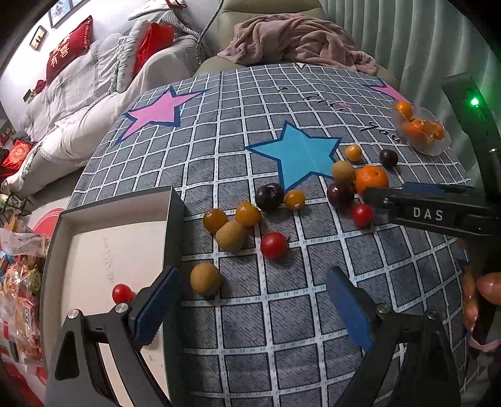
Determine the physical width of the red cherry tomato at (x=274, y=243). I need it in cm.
2.3 cm.
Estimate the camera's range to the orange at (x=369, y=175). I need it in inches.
6.6 in.
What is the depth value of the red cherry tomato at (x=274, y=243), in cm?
15.1 cm.
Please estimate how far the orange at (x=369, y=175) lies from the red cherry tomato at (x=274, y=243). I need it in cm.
12.0 cm.
